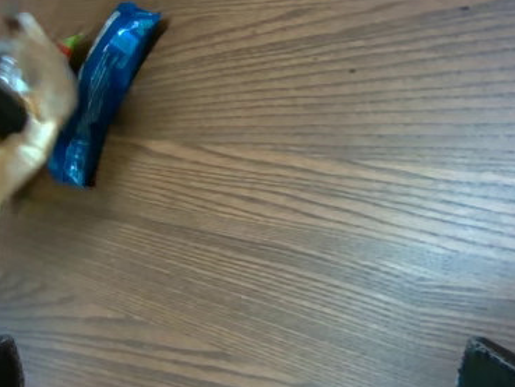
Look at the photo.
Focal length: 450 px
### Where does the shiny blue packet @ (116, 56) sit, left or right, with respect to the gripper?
left

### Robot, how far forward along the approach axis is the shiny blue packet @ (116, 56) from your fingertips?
37.1 centimetres

